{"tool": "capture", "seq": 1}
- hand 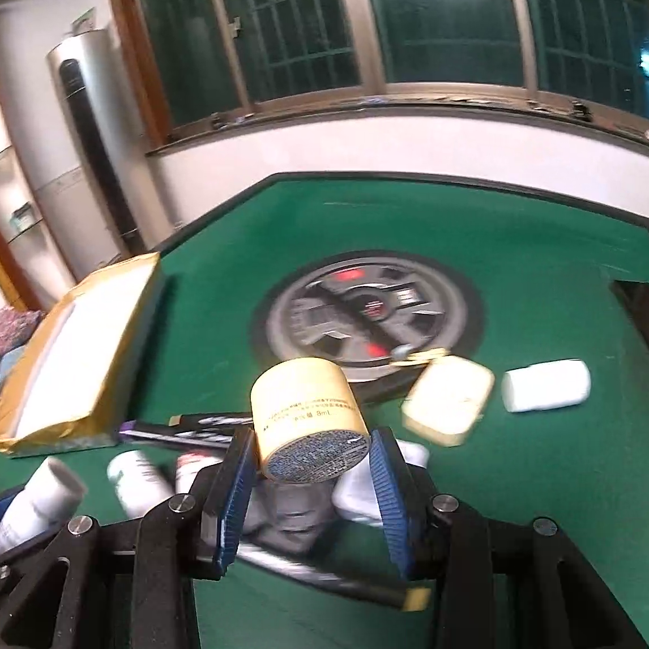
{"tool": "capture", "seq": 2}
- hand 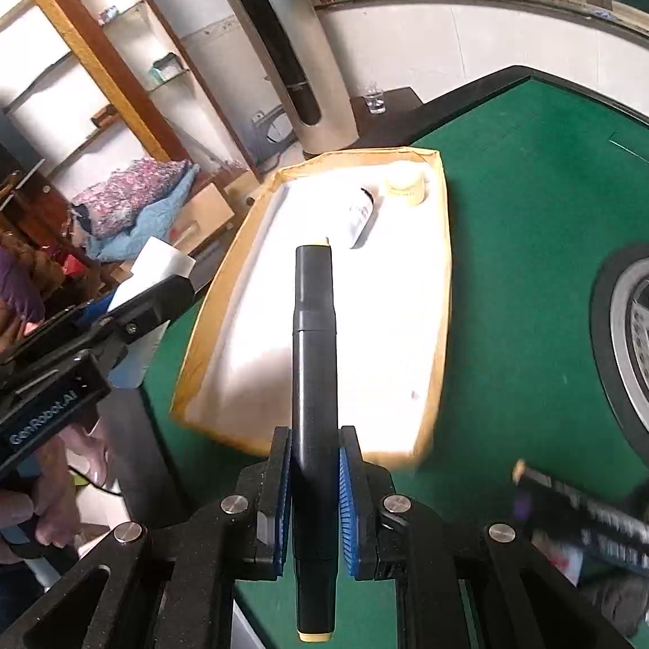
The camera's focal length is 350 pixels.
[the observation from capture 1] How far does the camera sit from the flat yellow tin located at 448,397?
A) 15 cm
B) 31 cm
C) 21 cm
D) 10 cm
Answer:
C
